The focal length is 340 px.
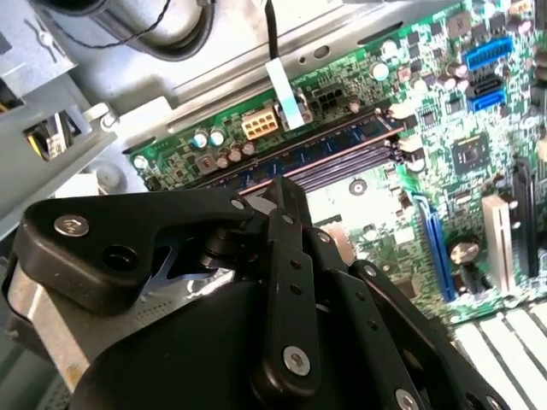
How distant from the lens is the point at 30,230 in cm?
6.4

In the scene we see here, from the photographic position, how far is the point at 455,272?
0.851 ft

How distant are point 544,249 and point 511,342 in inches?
3.07

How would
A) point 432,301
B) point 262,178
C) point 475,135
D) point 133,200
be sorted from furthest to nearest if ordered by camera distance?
point 432,301
point 475,135
point 262,178
point 133,200

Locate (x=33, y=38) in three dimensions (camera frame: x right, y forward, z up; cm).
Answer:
(-9.6, 13.5, 6.7)

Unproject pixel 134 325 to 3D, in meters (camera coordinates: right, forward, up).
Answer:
(-0.028, 0.069, -0.025)

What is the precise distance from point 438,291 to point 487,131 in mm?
133

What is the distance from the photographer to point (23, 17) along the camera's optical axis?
0.131 meters

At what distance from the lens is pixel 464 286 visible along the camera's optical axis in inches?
10.10

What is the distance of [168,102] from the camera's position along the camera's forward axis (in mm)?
203

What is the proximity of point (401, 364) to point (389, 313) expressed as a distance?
0.031 m

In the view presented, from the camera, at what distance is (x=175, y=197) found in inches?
3.88

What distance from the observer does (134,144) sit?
0.691 ft

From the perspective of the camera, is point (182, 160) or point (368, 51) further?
point (182, 160)

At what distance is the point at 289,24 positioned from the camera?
0.185 m

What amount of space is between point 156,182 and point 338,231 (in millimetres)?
126

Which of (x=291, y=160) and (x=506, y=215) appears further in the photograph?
(x=506, y=215)

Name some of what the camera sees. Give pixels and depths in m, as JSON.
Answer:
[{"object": "ram", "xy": [341, 140], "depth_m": 0.177}]
